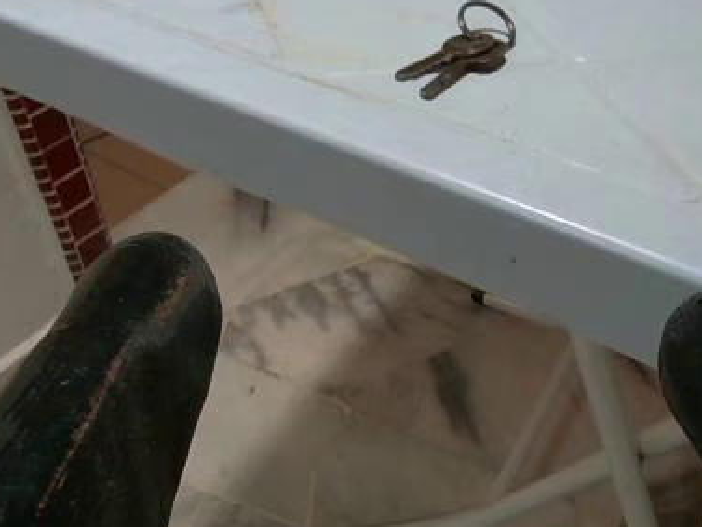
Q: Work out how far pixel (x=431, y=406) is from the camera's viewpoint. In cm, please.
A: Around 101.6cm
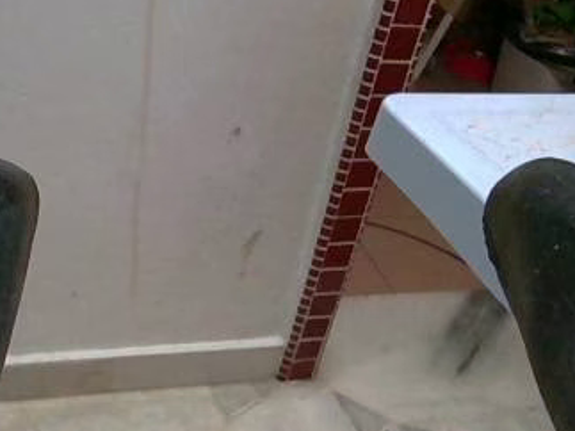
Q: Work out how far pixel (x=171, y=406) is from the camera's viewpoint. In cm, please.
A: Around 114.5cm
